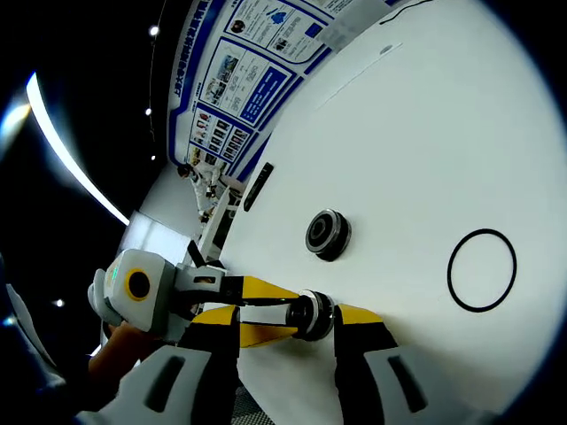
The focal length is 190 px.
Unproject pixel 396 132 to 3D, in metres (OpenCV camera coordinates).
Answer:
(0.108, -0.086, 0.148)

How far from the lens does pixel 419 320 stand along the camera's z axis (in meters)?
0.072

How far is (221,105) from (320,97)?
2.391m

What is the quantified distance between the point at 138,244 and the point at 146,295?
428.0 cm

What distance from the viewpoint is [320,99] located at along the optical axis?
0.440 m

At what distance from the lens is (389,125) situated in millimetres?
161

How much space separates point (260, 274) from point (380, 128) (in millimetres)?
255

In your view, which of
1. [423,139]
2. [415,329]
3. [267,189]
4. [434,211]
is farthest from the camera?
[267,189]

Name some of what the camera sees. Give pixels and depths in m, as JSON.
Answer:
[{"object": "held wheel", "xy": [314, 315], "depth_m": 0.120}]

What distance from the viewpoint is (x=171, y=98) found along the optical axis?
2098 mm

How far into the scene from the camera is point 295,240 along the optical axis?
23.1cm

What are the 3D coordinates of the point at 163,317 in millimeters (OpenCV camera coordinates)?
(-115, 91, 128)

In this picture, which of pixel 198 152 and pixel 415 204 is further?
pixel 198 152

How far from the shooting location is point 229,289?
0.147 metres

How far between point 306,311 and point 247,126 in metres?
2.829

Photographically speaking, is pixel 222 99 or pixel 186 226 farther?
pixel 186 226

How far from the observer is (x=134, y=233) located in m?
3.075

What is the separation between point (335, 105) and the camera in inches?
12.85
